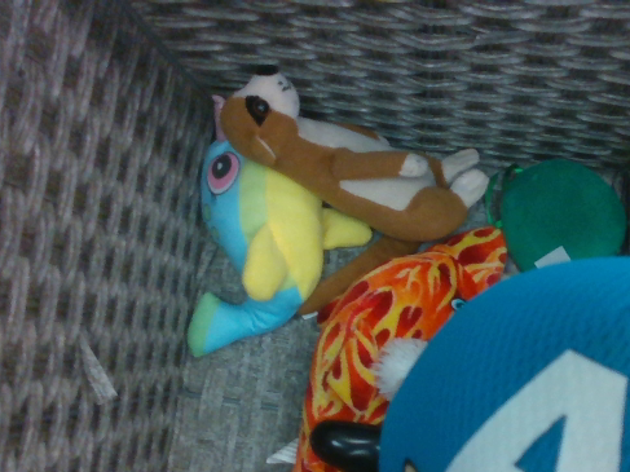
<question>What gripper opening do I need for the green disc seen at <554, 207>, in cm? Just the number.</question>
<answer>10.0</answer>
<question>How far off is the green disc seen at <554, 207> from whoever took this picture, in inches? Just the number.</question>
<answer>23.8</answer>
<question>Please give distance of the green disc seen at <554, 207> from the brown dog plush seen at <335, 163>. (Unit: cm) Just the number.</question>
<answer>17.5</answer>
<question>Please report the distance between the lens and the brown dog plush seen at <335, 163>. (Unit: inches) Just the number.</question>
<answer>21.5</answer>
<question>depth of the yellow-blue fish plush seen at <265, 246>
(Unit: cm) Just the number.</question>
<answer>57.2</answer>
